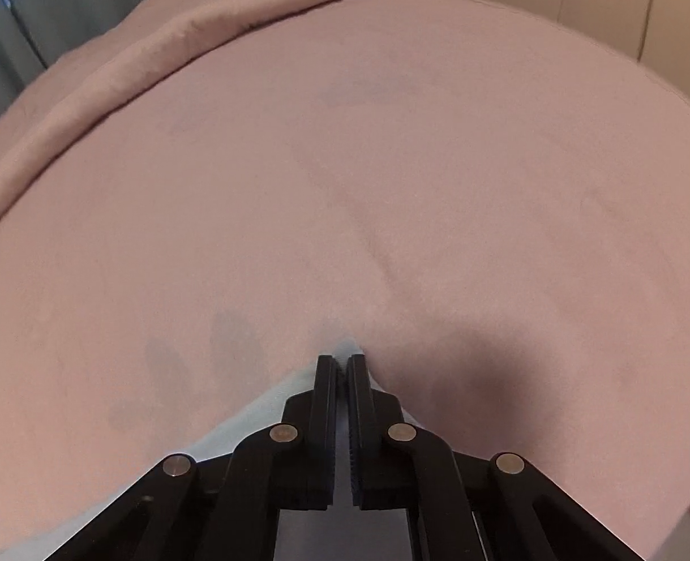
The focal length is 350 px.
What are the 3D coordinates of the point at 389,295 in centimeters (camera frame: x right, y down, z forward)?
(2.1, 0.7, 16.8)

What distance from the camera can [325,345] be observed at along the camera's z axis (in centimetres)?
16.1

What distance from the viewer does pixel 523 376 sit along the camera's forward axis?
134 millimetres

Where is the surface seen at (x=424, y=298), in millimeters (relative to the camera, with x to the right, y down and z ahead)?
(37, 9, 163)

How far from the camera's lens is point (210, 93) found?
337 millimetres

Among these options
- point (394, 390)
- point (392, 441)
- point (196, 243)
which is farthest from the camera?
point (196, 243)

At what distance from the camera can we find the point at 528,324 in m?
0.145

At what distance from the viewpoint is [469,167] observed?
0.202 metres

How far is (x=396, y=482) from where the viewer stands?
0.069m

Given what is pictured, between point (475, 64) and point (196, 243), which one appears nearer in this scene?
point (196, 243)

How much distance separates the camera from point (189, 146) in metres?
0.281

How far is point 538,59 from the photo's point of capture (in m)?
0.271

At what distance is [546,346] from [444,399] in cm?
5.3

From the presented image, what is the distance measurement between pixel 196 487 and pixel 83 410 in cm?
16.8

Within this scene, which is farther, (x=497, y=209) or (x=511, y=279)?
(x=497, y=209)

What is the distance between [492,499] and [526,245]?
138mm

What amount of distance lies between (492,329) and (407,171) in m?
0.112

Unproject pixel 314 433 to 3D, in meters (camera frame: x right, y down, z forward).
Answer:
(-0.008, 0.041, 0.086)

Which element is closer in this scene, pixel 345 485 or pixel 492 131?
pixel 345 485

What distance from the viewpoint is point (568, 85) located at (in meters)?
0.240

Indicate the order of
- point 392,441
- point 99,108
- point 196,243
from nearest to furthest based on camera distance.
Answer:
point 392,441 < point 196,243 < point 99,108

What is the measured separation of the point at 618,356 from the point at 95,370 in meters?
0.294

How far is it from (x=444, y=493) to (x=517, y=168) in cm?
19.8
